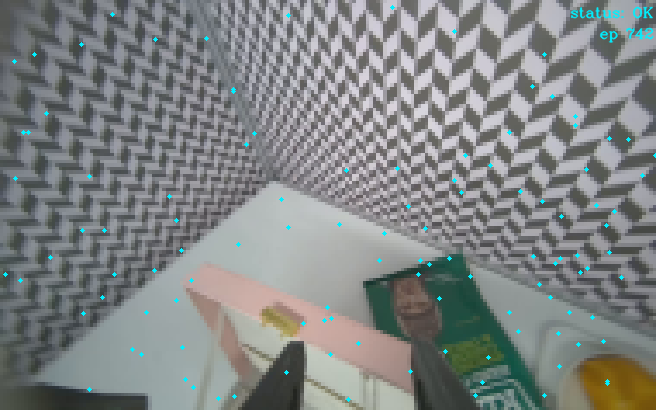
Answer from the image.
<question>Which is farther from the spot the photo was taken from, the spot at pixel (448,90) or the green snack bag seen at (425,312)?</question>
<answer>The green snack bag seen at (425,312)</answer>
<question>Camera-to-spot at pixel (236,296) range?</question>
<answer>0.183 metres</answer>
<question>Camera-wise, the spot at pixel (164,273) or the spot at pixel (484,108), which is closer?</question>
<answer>The spot at pixel (484,108)</answer>
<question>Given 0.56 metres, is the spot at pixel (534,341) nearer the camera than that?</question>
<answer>Yes</answer>
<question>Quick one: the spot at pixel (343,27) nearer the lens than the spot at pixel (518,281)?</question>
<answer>Yes</answer>
